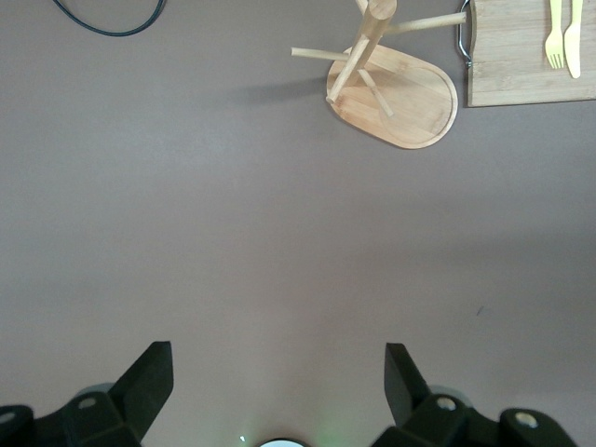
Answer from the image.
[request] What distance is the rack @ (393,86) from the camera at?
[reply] About 58.1 cm.
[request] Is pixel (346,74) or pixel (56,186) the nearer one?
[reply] Pixel (346,74).
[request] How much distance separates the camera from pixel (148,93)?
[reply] About 60.3 cm.
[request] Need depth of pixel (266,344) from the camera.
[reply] About 67.7 cm.
